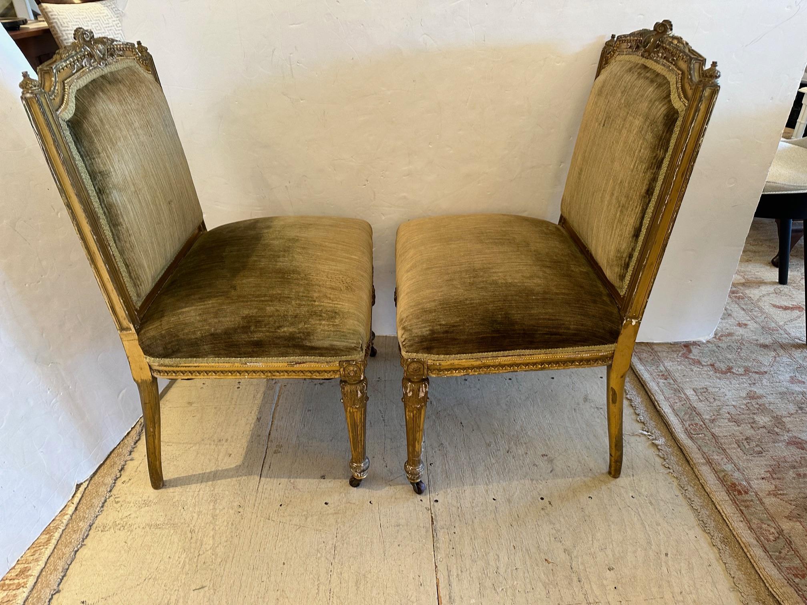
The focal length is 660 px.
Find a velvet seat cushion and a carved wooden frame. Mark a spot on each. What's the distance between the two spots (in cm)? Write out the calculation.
Velvet seat cushion: at (267, 293), depth ≈ 127.2 cm
Carved wooden frame: at (646, 265), depth ≈ 121.3 cm
Gap across the image ≈ 71.0 cm
Depth gap = 127.2 − 121.3 = 5.9 cm
Total distance = √(gap across the image² + depth gap²) = √(71.0² + 5.9²) = 71.2 cm
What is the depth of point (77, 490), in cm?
144.8
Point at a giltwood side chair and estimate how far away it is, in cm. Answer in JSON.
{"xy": [567, 260], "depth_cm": 136.9}
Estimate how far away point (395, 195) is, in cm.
164.3
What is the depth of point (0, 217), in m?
1.246
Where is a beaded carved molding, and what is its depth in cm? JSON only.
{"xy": [82, 66], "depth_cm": 116.0}
